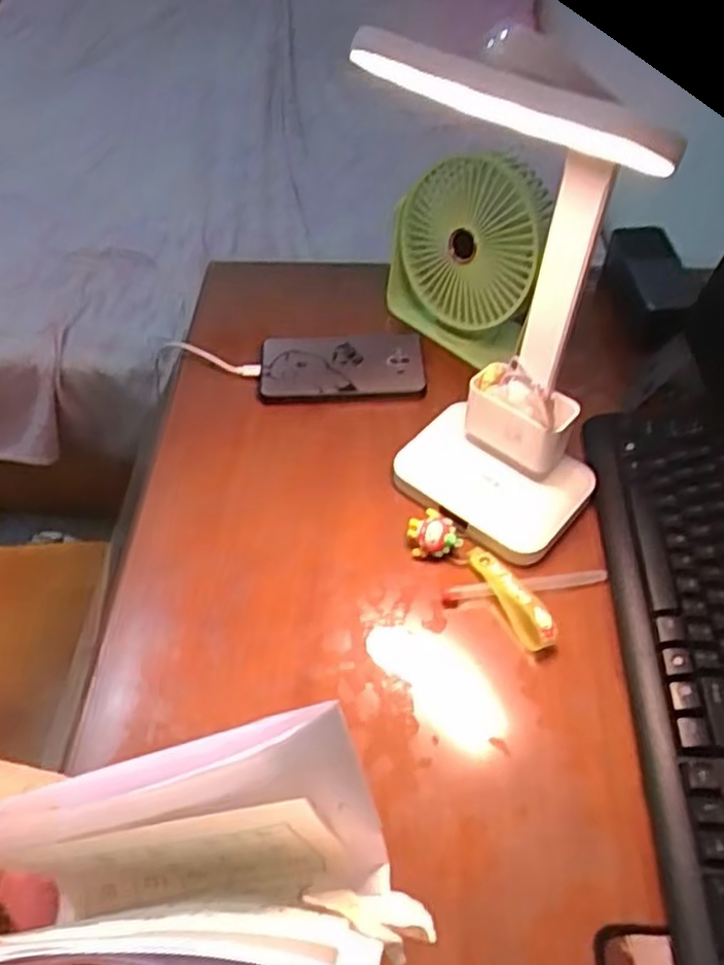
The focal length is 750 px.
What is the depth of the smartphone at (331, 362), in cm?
69.1
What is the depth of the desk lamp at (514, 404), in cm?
46.5
